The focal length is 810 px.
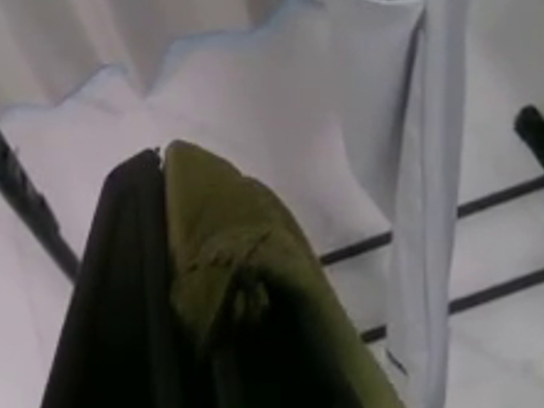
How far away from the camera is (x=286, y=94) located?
1.543m

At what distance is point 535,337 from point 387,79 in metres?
0.830

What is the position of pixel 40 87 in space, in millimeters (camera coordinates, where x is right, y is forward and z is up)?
(-455, 1521, 232)

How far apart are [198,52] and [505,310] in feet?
2.467

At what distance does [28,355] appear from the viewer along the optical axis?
132.8 cm

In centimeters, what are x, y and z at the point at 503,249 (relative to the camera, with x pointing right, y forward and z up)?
(34.8, 134.2, -7.1)

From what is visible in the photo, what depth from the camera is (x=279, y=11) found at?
5.381ft

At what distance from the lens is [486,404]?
4.033 feet

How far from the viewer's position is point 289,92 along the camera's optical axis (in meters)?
1.542

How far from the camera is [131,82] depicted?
158.4 centimetres

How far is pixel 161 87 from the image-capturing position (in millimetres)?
1586

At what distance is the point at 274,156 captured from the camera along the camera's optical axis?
1476 millimetres

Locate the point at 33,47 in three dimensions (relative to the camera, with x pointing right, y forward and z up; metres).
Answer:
(-0.448, 1.447, 0.296)

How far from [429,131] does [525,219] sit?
85.1 cm

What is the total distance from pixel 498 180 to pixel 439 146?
85.9cm

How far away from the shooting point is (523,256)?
1333 millimetres
